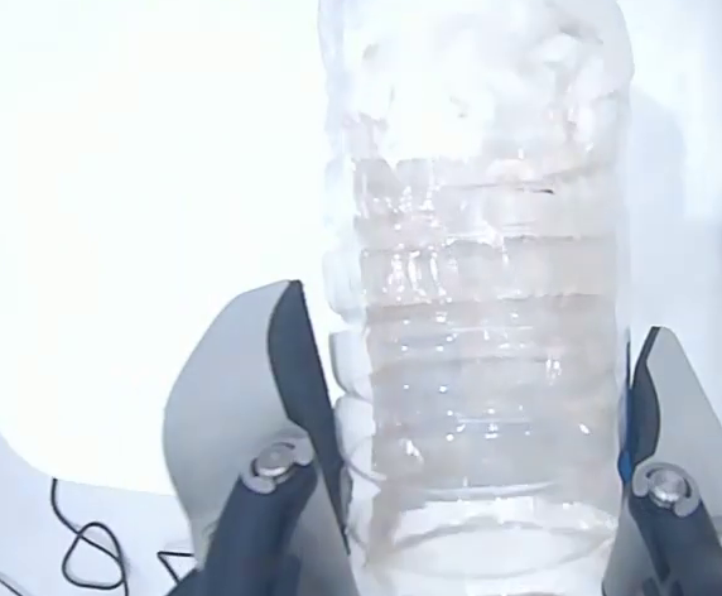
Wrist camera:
**Question:** How do the point at (332, 466) and the point at (699, 519) compare, which is closer to the camera?
**Answer:** The point at (699, 519)

**Question:** In terms of distance to the camera, which is greater: the point at (550, 153) or the point at (160, 179)?
**Answer:** The point at (160, 179)

**Question:** What's the as-the-crow-flies distance from the point at (244, 411) to the point at (699, 519) in centimetres?
**Answer:** 7.1 centimetres

**Question:** Is the point at (510, 528) more distant from the camera than 15 centimetres?
**Answer:** No

**Question:** how about the point at (693, 590), is it farther than 13 centimetres from the camera
**Answer:** No

**Question:** How far back from the lens is the point at (244, 411) in centimetres?
**Answer:** 10.0 centimetres

**Question:** Quick check: how far is the point at (510, 528) from the point at (693, 590) in centimetres?
**Answer:** 3.5 centimetres

